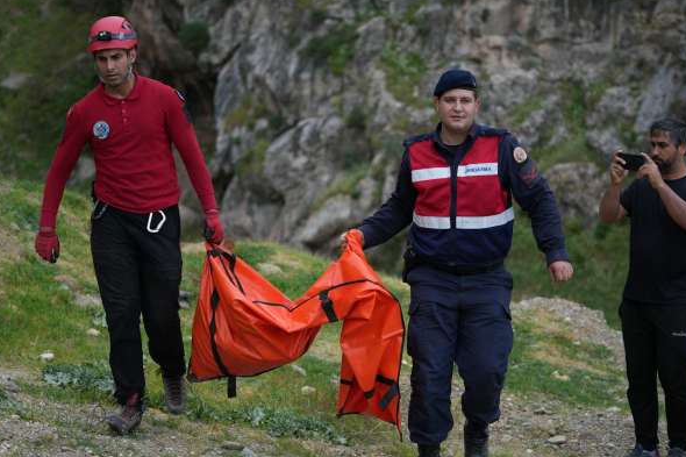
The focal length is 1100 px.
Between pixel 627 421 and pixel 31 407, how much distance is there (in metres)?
5.16

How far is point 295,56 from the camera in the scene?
120 ft

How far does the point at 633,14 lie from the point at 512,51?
3.62 metres

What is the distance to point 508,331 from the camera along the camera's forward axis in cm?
670

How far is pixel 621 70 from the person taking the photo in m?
31.8

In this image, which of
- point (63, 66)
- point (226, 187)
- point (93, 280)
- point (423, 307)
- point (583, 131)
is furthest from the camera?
point (63, 66)

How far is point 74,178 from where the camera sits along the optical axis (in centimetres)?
4525

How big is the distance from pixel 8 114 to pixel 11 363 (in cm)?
4513

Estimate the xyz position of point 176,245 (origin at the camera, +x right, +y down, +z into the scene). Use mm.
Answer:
(-1056, 110, 6958)

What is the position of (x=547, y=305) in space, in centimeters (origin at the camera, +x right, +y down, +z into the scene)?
(292, 110, 1573)

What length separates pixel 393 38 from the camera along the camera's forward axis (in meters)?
34.6

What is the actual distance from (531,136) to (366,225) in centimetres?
2468

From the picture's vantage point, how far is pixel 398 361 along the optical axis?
6802mm

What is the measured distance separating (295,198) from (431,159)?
91.0 feet

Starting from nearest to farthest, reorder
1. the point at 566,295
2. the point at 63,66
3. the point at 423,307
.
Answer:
the point at 423,307 → the point at 566,295 → the point at 63,66

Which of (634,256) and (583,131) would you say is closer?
(634,256)

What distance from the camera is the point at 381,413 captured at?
22.5 feet

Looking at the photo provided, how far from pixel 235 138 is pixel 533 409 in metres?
28.5

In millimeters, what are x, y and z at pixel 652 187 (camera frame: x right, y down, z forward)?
(2041, -268, 7257)

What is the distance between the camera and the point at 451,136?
261 inches

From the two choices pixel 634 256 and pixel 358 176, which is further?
pixel 358 176

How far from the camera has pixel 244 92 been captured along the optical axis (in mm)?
38502
